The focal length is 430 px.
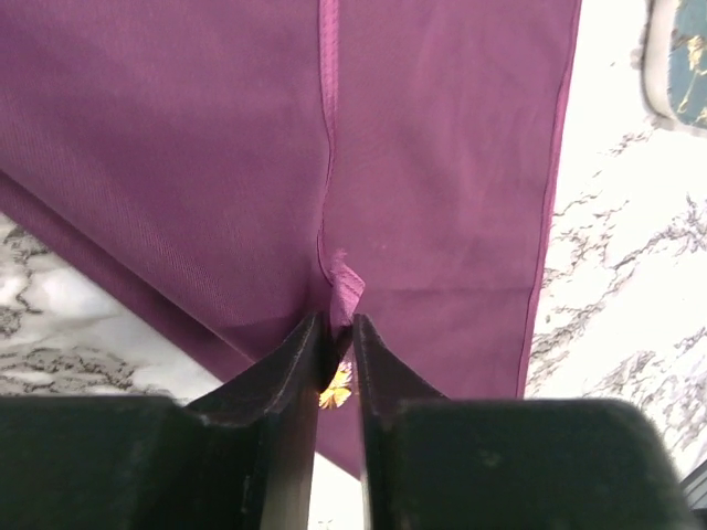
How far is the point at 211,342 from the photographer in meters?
0.159

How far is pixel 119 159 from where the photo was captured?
132mm

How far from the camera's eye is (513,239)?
249 mm

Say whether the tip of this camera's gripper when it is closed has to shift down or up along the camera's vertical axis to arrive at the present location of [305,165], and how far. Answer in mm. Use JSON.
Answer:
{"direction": "up", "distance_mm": 59}

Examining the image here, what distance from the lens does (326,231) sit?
0.178m

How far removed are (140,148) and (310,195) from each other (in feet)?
0.204

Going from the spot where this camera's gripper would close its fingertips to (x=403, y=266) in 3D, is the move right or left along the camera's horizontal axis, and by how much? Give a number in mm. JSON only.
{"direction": "right", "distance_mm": 29}

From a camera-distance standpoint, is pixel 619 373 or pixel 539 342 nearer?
pixel 539 342

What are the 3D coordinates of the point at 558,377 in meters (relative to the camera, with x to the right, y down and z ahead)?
(0.148, 0.078, 0.316)

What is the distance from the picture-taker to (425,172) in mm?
202

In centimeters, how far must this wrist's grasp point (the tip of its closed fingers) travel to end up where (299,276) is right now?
3.4

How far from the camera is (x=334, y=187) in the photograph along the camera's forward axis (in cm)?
17.6

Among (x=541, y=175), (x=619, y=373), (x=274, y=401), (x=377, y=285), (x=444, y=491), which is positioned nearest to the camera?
(x=444, y=491)

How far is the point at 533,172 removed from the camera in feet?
0.812

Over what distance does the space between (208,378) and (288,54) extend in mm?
124

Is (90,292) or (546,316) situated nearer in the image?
(90,292)

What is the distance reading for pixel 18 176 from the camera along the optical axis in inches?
4.63

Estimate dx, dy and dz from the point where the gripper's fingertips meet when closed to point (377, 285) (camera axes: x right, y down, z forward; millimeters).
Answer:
(16, -12, 50)

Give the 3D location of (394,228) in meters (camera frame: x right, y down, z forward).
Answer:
(0.018, -0.019, 0.198)

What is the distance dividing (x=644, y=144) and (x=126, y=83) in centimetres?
34.6

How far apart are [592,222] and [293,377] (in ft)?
0.925

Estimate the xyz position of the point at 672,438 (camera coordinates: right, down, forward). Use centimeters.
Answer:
(36.4, 19.5, 49.4)

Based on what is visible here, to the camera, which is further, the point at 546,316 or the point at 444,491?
the point at 546,316

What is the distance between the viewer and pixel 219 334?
15.8cm

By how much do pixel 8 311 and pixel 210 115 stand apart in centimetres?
8.6

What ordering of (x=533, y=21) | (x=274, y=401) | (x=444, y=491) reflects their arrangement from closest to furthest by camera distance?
(x=444, y=491) → (x=274, y=401) → (x=533, y=21)
